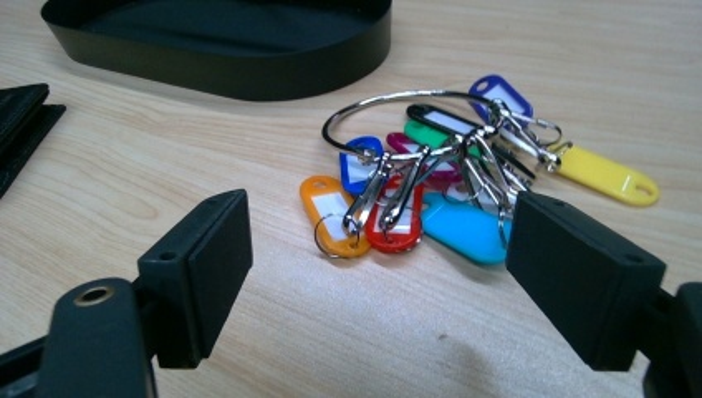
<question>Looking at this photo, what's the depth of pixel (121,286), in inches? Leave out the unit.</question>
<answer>2.5</answer>
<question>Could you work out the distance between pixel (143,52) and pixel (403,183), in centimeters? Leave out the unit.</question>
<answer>20.3</answer>
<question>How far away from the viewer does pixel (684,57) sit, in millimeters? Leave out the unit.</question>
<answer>233</answer>
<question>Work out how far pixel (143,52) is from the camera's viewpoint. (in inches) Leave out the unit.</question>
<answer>9.3</answer>
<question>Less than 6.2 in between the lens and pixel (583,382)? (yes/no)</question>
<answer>Yes.</answer>
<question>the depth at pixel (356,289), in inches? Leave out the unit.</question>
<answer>5.3</answer>
